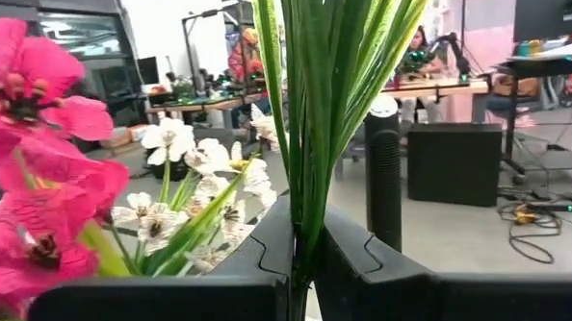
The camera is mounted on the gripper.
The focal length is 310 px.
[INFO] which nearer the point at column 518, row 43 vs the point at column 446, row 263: the point at column 446, row 263
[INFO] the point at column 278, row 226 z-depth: 0.08 m
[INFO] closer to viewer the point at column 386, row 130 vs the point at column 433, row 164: the point at column 386, row 130
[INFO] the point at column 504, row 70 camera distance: 2.68 m
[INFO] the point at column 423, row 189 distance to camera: 2.55 m
